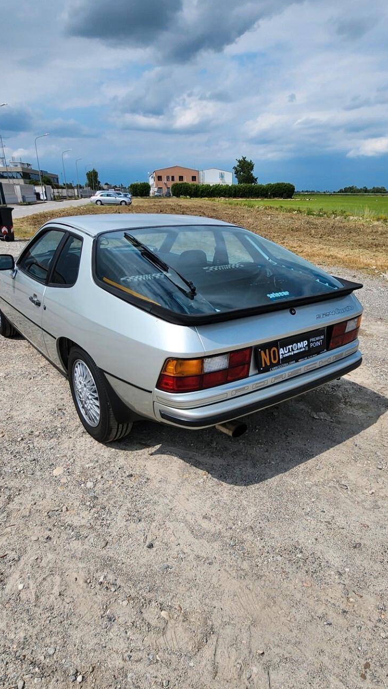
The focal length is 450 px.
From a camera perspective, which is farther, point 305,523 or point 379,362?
point 379,362

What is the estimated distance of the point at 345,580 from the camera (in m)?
2.07

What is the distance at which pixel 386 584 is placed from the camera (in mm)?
2039

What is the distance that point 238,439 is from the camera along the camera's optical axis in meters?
3.25

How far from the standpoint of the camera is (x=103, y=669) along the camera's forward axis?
1711 millimetres

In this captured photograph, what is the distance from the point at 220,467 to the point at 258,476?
0.26 metres

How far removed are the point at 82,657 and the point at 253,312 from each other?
6.02ft

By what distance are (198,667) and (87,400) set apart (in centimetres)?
193

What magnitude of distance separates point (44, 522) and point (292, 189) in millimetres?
81068

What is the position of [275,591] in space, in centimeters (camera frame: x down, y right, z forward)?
(116, 39, 203)

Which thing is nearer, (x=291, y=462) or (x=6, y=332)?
(x=291, y=462)

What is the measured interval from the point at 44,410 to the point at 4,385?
0.71m

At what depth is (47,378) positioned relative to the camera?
4346mm

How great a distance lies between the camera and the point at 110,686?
165cm

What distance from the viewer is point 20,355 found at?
493 cm

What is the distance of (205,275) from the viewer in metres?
3.14

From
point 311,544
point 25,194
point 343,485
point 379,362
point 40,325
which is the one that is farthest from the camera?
point 25,194

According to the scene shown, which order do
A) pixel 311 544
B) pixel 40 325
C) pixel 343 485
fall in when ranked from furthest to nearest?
pixel 40 325, pixel 343 485, pixel 311 544

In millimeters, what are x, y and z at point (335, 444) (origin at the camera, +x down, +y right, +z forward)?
(734, 1039, 3169)

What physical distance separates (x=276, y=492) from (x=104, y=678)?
4.51ft

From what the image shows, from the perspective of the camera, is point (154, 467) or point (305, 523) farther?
point (154, 467)

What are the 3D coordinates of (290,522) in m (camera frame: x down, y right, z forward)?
(1.01, 0.55, 2.44)

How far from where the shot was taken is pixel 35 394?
4.04m
